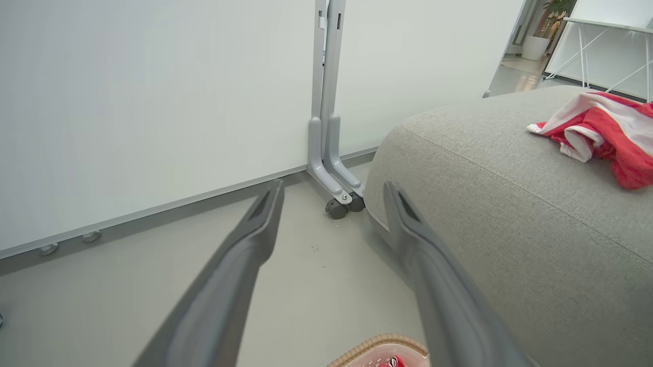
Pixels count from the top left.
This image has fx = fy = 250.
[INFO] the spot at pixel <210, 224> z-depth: 66.6 centimetres
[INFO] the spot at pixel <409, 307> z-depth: 52.5 centimetres
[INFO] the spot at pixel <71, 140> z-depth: 43.6 centimetres
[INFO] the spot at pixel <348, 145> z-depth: 86.9 centimetres
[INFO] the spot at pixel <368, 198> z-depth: 58.6 centimetres
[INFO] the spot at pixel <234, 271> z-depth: 6.8 centimetres
